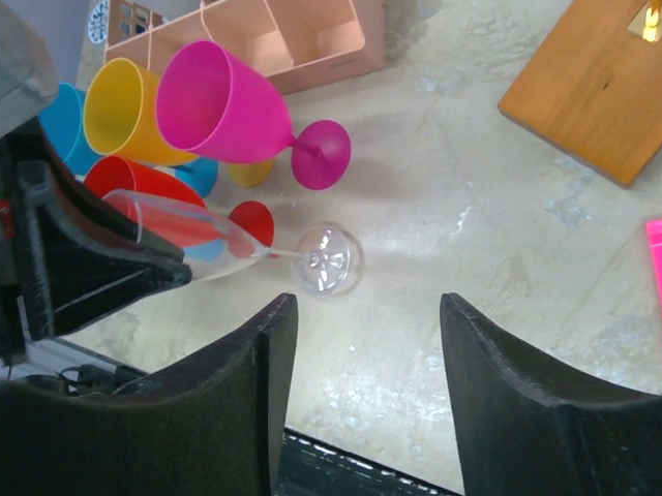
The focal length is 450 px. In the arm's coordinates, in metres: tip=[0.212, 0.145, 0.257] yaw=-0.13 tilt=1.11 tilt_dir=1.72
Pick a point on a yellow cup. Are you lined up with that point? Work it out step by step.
Yellow cup: at (117, 102)
Spot straight below the gripper: (520, 311)
Gap right in the image ≈ -0.317 m
Gap up in the image ≈ 0.188 m
Image right, in the arm's axes = (cos(yaw), sin(yaw)) = (cos(-0.13), sin(-0.13)) = (0.992, -0.130)
Image up, in the arm's axes = (-sin(yaw), cos(yaw)) = (0.130, 0.992)
Move = gap right × image right + gap up × image up = -0.317 × (0.992, -0.130) + 0.188 × (0.130, 0.992) = (-0.290, 0.228) m
Goal = tip + move = (0.212, 0.145) + (-0.290, 0.228) = (-0.078, 0.373) m
Distance to move = √((-0.290)² + 0.228²) = 0.369 m
Lined up (within 0.02 m)? 0.369 ≥ 0.02, so no
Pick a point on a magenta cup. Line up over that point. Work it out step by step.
Magenta cup: at (223, 119)
Spot straight below the gripper: (520, 311)
Gap right in the image ≈ -0.160 m
Gap up in the image ≈ 0.131 m
Image right, in the arm's axes = (cos(yaw), sin(yaw)) = (cos(-0.13), sin(-0.13)) = (0.992, -0.130)
Image up, in the arm's axes = (-sin(yaw), cos(yaw)) = (0.130, 0.992)
Move = gap right × image right + gap up × image up = -0.160 × (0.992, -0.130) + 0.131 × (0.130, 0.992) = (-0.142, 0.151) m
Goal = tip + move = (0.212, 0.145) + (-0.142, 0.151) = (0.070, 0.296) m
Distance to move = √((-0.142)² + 0.151²) = 0.207 m
Lined up before the move (within 0.02 m)? 0.207 ≥ 0.02, so no
